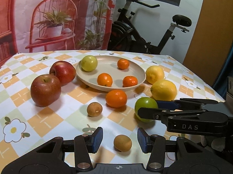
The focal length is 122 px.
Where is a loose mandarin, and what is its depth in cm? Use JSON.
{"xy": [116, 98], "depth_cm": 23.7}
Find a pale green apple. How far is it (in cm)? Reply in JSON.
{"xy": [89, 63], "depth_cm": 31.6}
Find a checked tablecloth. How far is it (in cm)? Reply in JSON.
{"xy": [24, 115], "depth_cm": 19.0}
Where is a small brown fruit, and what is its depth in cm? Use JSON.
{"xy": [122, 143], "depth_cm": 17.1}
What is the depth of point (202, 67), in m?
0.769
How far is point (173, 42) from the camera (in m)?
1.293
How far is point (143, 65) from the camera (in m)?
0.455
